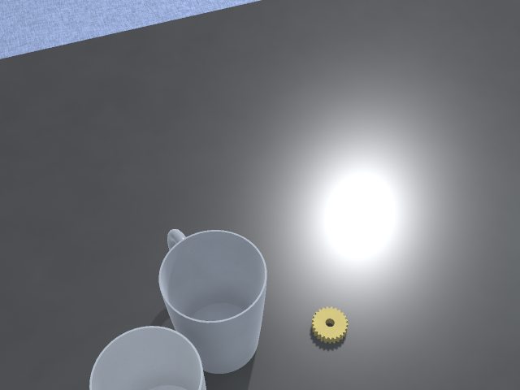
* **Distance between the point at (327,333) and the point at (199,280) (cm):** 12.8 cm
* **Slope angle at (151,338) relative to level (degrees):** 90°
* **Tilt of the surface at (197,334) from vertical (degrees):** 3°
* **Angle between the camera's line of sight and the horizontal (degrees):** 51°
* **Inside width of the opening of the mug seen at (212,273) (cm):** 8.3 cm
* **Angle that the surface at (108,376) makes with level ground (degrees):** 89°
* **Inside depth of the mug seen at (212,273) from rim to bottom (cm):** 10.9 cm
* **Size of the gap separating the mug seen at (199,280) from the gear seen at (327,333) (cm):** 5.0 cm
